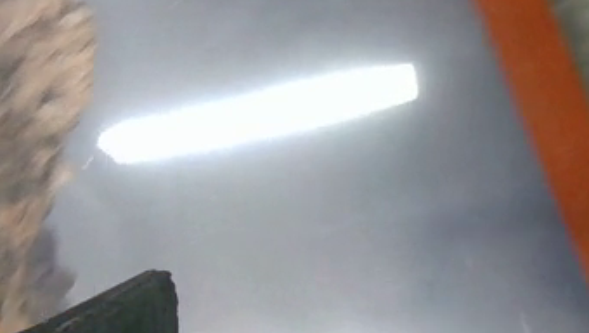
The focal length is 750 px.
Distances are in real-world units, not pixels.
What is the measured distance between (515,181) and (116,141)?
0.144 m

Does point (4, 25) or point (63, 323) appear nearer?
point (63, 323)

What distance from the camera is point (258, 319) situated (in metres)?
0.273

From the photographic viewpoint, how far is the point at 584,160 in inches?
9.01

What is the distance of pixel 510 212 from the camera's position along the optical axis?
0.242 m

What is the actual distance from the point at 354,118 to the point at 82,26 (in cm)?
10.5

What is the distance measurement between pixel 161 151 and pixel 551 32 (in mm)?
142

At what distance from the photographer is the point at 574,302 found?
9.35 inches

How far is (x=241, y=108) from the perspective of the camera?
270mm

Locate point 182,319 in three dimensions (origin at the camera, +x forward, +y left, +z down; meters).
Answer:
(0.283, 0.039, 0.056)

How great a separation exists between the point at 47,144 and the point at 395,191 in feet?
0.432

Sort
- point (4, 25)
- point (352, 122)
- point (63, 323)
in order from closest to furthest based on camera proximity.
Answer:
point (63, 323) → point (352, 122) → point (4, 25)

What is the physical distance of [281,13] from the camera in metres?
0.263

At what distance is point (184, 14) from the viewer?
27.4 centimetres

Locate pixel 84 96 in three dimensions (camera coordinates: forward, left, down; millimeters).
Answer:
(290, 74, -25)

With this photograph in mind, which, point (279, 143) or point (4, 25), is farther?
point (4, 25)

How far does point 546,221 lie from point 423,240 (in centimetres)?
4.2

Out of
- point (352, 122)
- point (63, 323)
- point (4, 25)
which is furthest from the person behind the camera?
point (4, 25)

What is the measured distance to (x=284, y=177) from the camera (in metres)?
0.267

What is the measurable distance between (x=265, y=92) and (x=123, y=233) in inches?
2.97

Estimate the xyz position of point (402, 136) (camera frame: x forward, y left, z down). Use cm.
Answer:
(25.2, -3.7, -1.0)

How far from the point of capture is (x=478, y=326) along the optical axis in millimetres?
248
